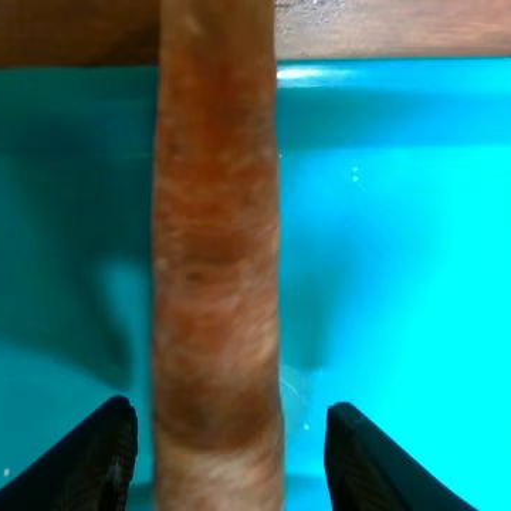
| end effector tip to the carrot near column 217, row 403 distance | 1.8 cm |
